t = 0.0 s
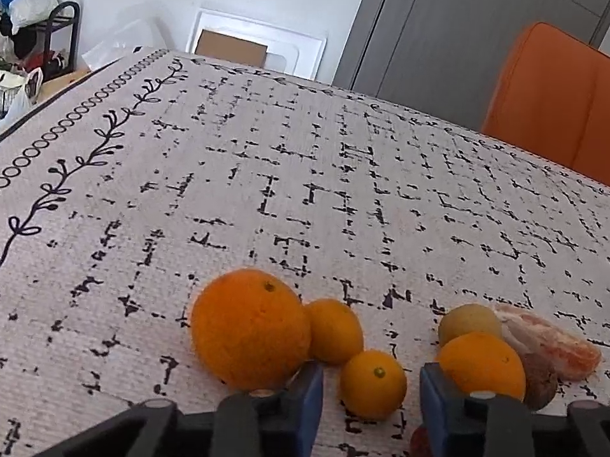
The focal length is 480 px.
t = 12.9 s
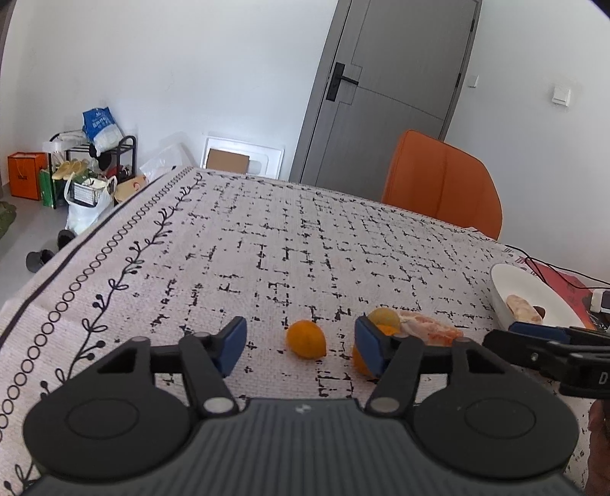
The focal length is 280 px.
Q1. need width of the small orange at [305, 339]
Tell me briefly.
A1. I'd estimate 2.6 cm.

